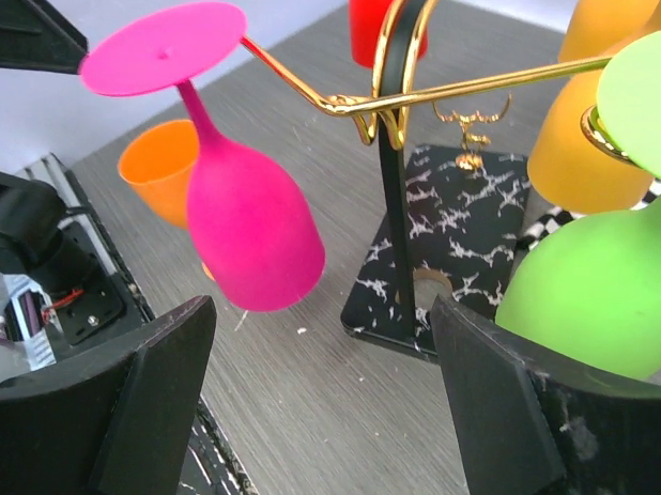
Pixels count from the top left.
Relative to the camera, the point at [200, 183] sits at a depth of 8.9 inches.
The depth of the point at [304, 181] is 21.8 inches.
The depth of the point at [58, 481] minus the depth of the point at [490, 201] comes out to -15.1 inches.
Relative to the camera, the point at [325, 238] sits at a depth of 19.2 inches.
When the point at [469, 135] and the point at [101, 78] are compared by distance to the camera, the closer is the point at [101, 78].
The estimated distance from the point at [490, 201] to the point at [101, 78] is 15.1 inches.
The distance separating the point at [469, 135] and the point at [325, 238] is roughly 7.7 inches.
